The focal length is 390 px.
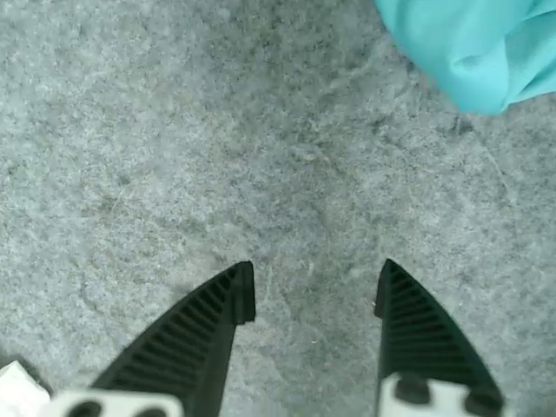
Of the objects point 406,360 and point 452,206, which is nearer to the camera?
point 406,360

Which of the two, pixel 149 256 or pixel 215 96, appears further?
pixel 149 256

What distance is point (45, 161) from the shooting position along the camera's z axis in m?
0.198

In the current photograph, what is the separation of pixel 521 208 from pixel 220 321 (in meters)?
0.177

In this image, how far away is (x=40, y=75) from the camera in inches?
7.32

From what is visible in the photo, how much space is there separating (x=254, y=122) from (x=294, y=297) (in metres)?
0.098

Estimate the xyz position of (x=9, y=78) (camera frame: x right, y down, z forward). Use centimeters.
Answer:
(-12.7, -6.2, 18.7)

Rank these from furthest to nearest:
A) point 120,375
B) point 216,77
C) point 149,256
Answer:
1. point 149,256
2. point 216,77
3. point 120,375

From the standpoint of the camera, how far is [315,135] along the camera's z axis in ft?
0.633

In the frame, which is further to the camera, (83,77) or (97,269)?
(97,269)

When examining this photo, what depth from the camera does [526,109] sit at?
0.189m

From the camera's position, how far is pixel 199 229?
0.207 m

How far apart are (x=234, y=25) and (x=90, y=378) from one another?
215 millimetres

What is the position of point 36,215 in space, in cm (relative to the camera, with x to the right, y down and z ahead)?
(-12.6, 0.3, 20.6)

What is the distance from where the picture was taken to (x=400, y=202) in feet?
0.666

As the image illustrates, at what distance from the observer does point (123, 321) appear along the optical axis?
0.224 m

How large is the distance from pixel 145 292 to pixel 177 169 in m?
0.073

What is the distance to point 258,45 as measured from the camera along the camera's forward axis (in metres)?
0.181

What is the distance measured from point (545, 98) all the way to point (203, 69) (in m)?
0.163

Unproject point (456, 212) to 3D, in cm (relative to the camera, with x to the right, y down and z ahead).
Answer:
(9.4, 0.2, 20.5)

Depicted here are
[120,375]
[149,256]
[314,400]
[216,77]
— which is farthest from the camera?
[314,400]

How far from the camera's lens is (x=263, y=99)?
0.618 ft

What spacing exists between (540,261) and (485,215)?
4.3cm
